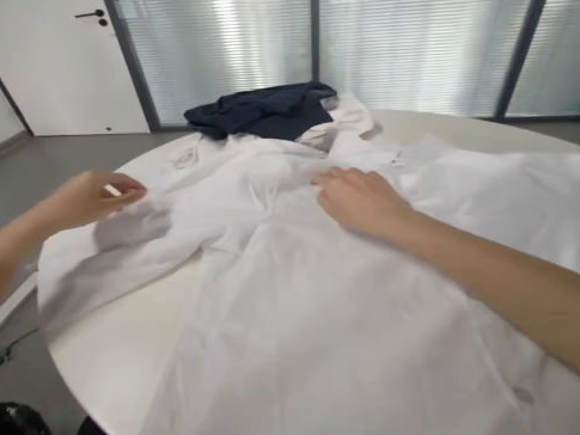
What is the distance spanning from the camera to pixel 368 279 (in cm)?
40.2

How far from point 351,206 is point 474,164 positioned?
257mm

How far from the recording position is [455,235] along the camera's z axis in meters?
0.37

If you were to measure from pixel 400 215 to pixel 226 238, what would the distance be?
189 millimetres

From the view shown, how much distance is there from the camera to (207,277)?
0.42m

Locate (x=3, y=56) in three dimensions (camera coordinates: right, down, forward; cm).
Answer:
(-172.2, -125.8, 193.4)

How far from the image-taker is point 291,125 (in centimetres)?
54.4

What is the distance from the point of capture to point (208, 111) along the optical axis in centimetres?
62.7

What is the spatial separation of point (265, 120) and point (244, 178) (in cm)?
13.5

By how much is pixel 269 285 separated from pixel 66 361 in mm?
194

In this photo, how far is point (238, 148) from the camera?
0.54 m

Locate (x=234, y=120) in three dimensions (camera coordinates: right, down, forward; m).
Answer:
(-0.084, -0.195, 0.548)

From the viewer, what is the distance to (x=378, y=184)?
430 mm

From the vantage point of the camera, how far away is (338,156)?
0.58m

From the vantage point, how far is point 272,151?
0.53m

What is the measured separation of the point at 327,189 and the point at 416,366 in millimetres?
223

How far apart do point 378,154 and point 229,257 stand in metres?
0.32

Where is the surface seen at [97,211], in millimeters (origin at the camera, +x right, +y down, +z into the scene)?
(-202, -7, 389)
